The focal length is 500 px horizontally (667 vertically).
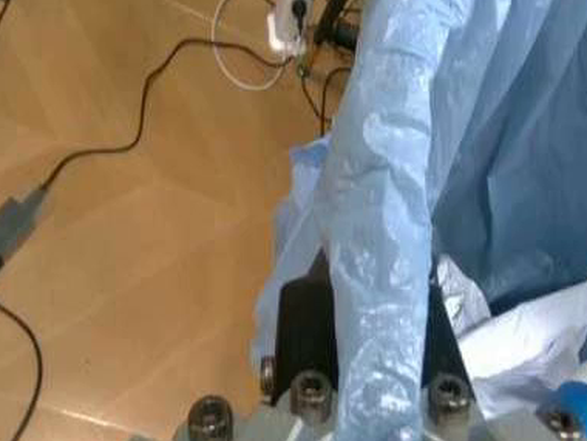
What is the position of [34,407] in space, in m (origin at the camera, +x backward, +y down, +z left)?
(-0.832, 0.235, 0.431)

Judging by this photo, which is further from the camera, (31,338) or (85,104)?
(85,104)

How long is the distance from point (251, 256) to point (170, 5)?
528 mm

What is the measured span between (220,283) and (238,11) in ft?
1.891

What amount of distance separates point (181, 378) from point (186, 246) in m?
0.206

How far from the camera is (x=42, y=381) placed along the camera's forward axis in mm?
851

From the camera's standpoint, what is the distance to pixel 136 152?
1075 millimetres

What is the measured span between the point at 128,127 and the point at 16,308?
1.184 feet

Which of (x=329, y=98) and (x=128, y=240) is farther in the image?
(x=329, y=98)

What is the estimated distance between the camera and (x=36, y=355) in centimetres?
86.5

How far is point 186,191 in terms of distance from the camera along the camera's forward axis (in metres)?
1.075

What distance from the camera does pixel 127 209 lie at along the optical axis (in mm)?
1019

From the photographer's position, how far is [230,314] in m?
0.998

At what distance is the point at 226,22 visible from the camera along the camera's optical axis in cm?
128.9

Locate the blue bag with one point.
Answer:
[376,296]

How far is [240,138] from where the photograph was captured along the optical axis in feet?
3.827

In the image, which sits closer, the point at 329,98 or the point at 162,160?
the point at 162,160

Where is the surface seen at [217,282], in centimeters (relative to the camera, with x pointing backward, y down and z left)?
(-101.6, 9.7, 15.2)
